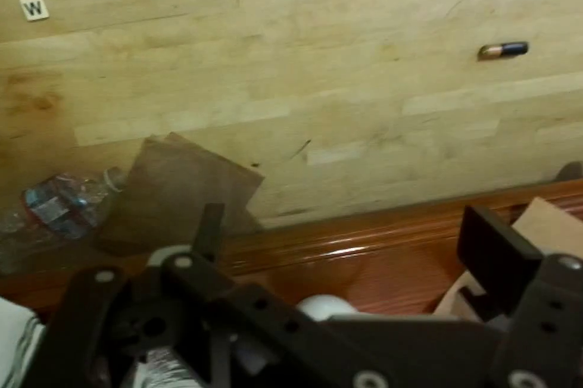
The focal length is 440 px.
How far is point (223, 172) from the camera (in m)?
0.51
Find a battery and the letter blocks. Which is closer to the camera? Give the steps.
Battery: at (504, 49), depth ≈ 48.6 cm
Letter blocks: at (34, 8), depth ≈ 39.4 cm
Depths: 39.4 < 48.6
Answer: letter blocks
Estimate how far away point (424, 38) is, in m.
0.47
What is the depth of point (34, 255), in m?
0.52
